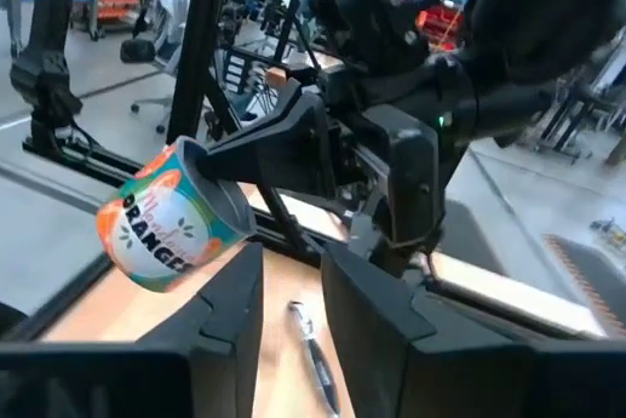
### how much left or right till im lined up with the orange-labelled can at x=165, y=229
With respect to the gripper tips, the lateral displacement of the orange-labelled can at x=165, y=229 is 55mm to the left.

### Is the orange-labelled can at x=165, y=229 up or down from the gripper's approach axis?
For pointing at the orange-labelled can at x=165, y=229, the required vertical shift in the gripper's frame is down.

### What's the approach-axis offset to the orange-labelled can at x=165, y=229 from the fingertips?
The along-axis distance from the fingertips to the orange-labelled can at x=165, y=229 works out to 74mm.

